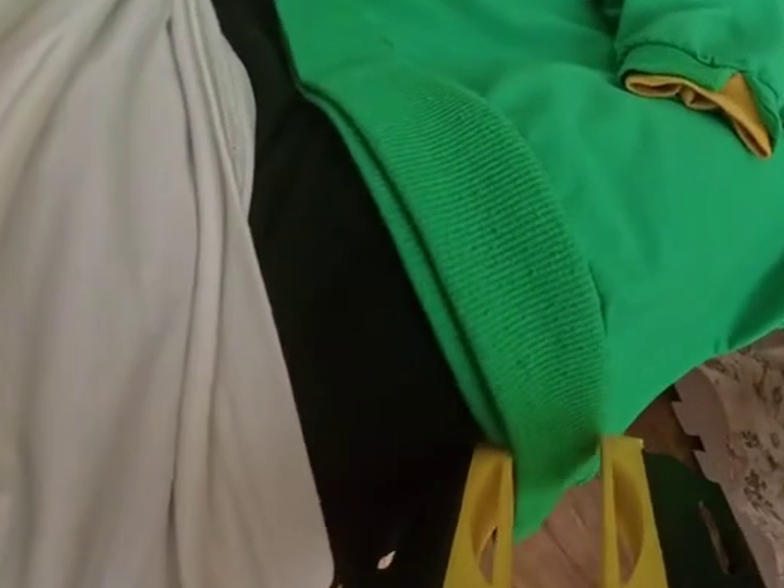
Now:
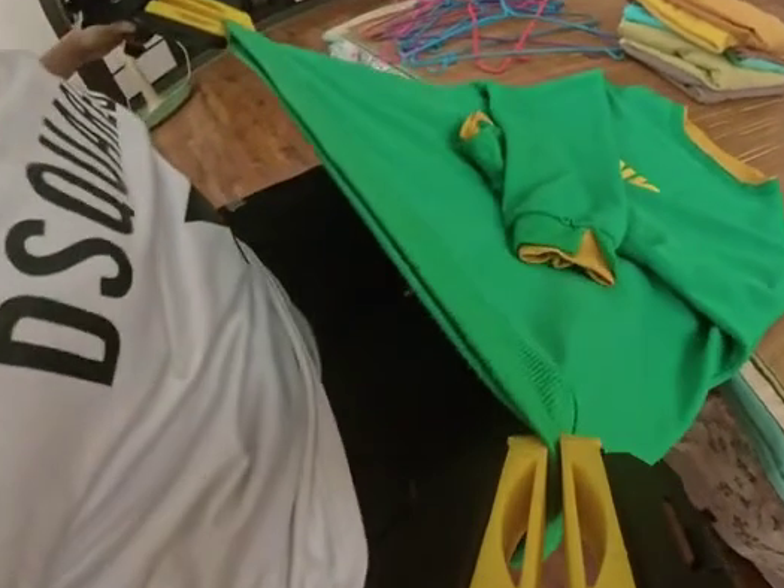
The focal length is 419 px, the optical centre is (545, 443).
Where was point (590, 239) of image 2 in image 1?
[741, 86]
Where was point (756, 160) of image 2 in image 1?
out of view
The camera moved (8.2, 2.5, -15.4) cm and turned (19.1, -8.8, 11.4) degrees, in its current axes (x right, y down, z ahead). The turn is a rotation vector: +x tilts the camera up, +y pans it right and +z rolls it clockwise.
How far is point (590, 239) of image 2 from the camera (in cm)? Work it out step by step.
In image 1: (741, 86)
Lens distortion: too large to triangulate
Depth by eye: about 39.9 cm
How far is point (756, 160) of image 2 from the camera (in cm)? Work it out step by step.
In image 1: out of view, so can't triangulate
Depth by eye: about 54.5 cm
